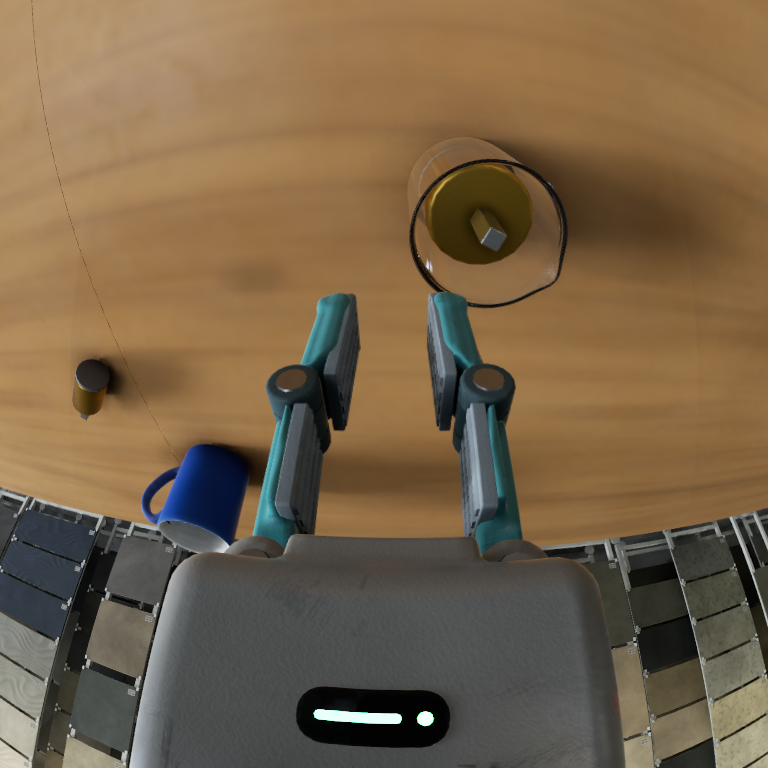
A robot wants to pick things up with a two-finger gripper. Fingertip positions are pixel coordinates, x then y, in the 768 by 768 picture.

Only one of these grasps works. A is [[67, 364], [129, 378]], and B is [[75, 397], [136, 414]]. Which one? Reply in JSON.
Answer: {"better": "A", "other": "slips"}

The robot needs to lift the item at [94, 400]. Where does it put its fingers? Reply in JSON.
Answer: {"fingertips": [[67, 373], [130, 390]]}

